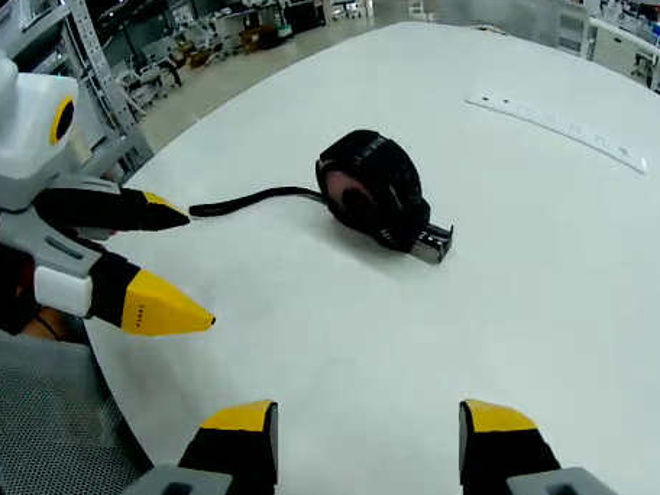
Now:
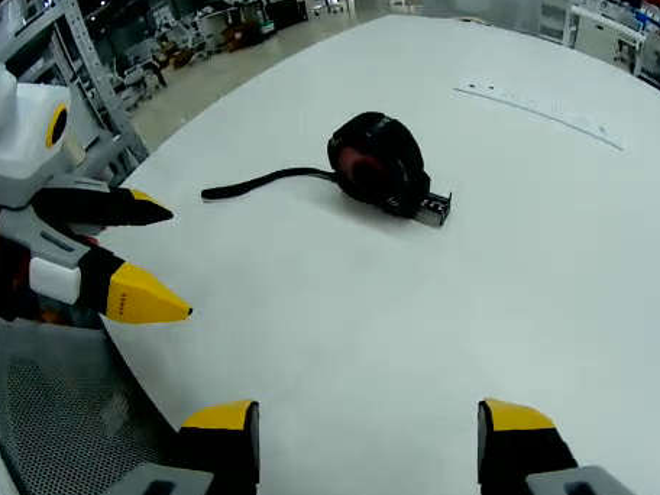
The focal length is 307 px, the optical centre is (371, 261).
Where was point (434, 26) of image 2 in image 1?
[449, 34]
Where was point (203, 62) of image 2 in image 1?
[219, 63]
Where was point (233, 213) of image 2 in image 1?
[222, 232]
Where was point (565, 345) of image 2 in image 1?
[567, 406]
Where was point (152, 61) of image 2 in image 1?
[168, 60]
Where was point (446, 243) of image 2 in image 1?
[444, 284]
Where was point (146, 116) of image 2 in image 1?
[159, 115]
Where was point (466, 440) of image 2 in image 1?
out of view
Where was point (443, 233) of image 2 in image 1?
[442, 271]
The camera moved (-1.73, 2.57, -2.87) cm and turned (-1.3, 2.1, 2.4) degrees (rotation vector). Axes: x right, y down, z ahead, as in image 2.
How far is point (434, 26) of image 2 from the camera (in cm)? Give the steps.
Same point in image 1: (449, 34)
Lens distortion: too large to triangulate
Depth by eye ≈ 70.2 cm
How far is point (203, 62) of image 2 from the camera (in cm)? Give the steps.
Same point in image 1: (219, 63)
Lens distortion: too large to triangulate
Depth by eye ≈ 337.6 cm
